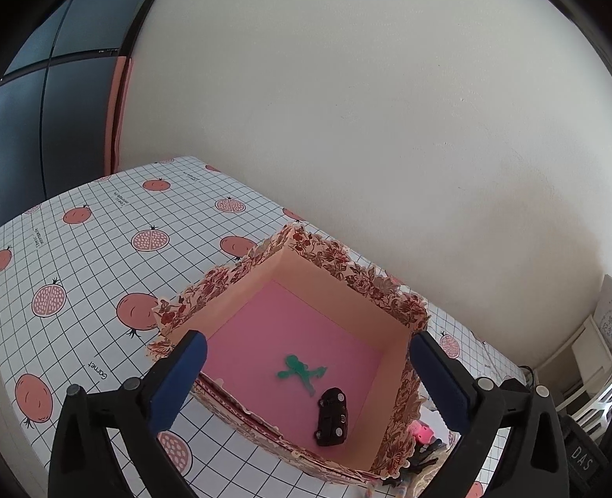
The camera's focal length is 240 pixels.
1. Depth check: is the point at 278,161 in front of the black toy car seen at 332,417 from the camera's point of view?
no
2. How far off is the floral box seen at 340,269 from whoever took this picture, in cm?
32.8 cm
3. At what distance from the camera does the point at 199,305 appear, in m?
0.207 m
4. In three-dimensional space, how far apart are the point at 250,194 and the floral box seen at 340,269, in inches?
14.5 in
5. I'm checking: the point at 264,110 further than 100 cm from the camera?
no
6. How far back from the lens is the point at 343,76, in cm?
46.6 cm
